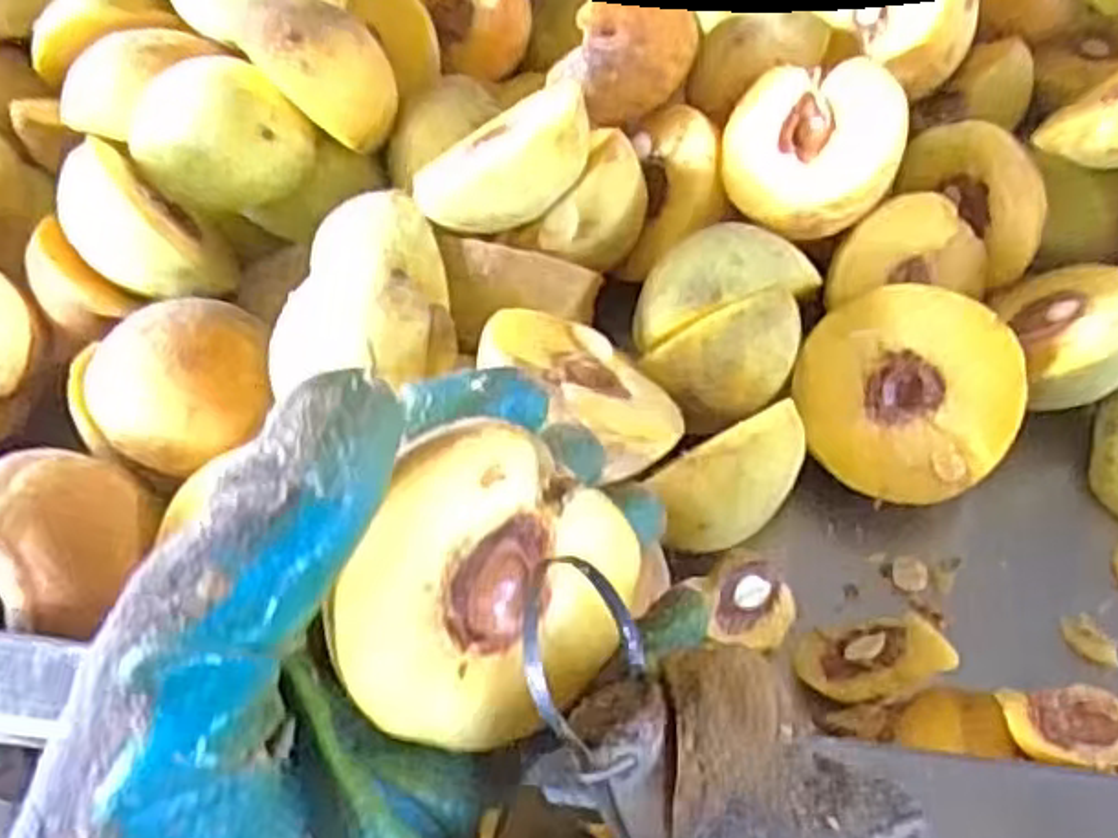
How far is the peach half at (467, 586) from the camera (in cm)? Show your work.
Edge pixels: (540, 439), (385, 734)
Physical size ≈ 7.0 cm
Apparent size = sqrt((540 - 385)^2 + (734 - 439)^2) = 333 px
Focal length ≈ 1080 px
Distance from the camera = focal length * physical size / apparent size = 1080 * 7.0 / 333 = 22.7 cm
